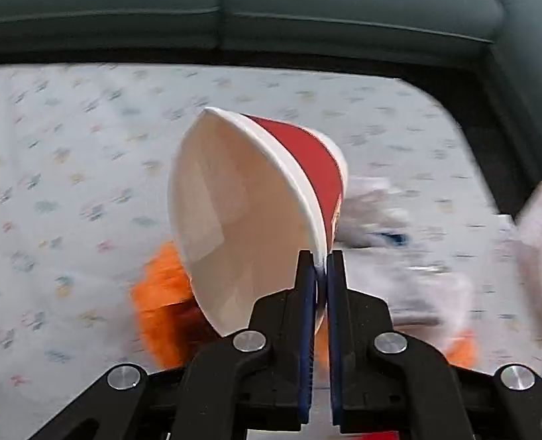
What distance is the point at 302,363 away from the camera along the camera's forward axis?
83mm

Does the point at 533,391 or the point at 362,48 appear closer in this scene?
the point at 533,391

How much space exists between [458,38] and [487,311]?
781 millimetres

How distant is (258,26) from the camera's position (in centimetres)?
79.3

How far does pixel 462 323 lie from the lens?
0.27 m

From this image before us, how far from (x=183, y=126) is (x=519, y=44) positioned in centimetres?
84.4

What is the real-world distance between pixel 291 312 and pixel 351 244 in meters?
0.25

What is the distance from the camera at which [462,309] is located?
0.898 ft

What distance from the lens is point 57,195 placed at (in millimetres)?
341

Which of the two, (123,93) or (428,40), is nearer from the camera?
(123,93)

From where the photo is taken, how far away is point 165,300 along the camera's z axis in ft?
0.90

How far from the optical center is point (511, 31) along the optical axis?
31.69 inches

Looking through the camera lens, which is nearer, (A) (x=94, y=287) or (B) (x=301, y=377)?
(B) (x=301, y=377)

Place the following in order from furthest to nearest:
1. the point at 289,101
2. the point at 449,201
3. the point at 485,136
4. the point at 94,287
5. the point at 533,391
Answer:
the point at 485,136, the point at 289,101, the point at 449,201, the point at 94,287, the point at 533,391

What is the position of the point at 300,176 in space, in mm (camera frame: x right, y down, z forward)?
(9, -13, 126)

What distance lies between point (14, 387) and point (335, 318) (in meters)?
0.28

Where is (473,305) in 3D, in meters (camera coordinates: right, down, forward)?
(0.181, 0.084, 0.336)

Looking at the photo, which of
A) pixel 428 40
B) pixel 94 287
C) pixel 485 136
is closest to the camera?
pixel 94 287

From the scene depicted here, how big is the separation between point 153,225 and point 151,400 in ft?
0.92

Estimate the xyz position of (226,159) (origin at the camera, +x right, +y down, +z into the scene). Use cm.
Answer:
(-1.7, -2.2, 15.2)

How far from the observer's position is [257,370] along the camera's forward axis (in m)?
0.08

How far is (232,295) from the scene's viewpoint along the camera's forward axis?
0.549 ft

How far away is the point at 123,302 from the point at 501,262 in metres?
0.35
